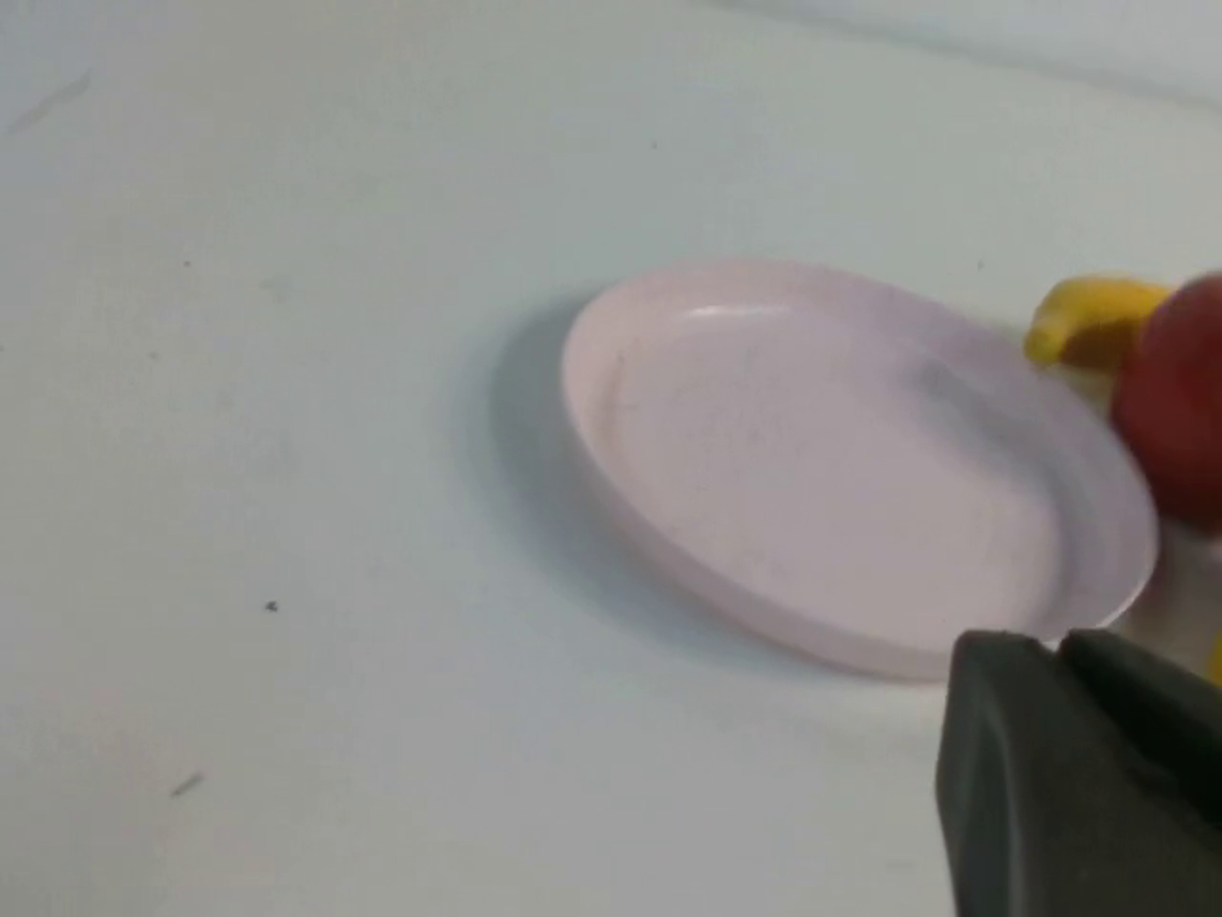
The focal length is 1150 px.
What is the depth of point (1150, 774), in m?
0.083
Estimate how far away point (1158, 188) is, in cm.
60.7
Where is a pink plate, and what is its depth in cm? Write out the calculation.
Location: (850, 469)
Opposite edges: (566, 346), (1138, 594)
Apparent span = sqrt((1138 - 566)^2 + (594 - 346)^2) = 623 px
Actual span ≈ 18.2 cm
Depth = focal length * actual span / apparent span = 1150 * 18.2 / 623 = 33.6 cm
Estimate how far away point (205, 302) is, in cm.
37.3
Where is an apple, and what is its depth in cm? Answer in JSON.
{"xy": [1175, 400], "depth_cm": 36.0}
